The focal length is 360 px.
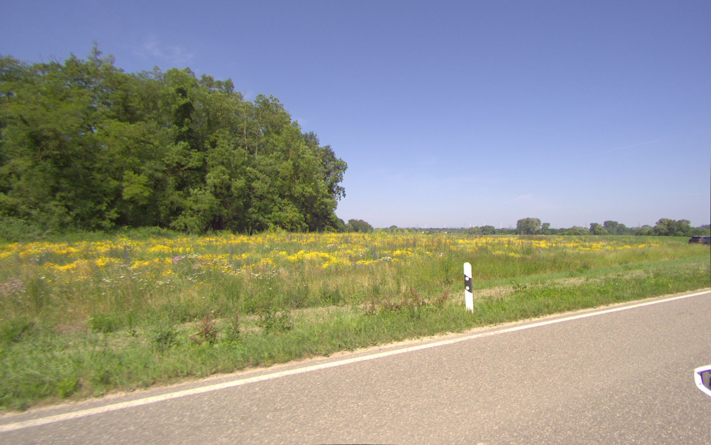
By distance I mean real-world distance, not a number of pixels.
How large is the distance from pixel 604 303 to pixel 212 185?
4288 centimetres

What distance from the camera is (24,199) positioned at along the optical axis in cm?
3723

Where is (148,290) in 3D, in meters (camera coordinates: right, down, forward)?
(-5.21, 1.56, 9.06)

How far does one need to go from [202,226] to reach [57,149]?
1663cm

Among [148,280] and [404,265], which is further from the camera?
[404,265]

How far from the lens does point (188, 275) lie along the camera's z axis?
454 inches

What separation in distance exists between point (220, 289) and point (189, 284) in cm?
165

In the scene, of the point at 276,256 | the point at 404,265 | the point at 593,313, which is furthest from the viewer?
the point at 276,256

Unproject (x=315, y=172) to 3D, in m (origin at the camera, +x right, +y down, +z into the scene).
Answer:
(-6.67, -7.86, 56.95)

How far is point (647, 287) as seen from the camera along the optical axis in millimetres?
8736

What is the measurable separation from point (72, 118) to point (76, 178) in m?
6.06

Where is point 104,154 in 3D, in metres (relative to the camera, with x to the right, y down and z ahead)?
(-24.45, -6.52, 35.22)

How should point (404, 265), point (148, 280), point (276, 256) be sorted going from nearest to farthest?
point (148, 280) < point (404, 265) < point (276, 256)

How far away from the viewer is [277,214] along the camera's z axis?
49.9 meters

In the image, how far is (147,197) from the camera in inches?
1606

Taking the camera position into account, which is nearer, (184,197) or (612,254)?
(612,254)

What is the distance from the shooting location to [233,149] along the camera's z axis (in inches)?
2048

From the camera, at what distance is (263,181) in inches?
1921

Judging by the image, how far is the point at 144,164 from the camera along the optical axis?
38.6 metres

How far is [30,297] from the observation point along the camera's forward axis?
7992 mm

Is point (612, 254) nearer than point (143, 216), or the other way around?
point (612, 254)

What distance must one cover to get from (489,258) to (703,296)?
770 centimetres

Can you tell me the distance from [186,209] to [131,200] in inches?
223
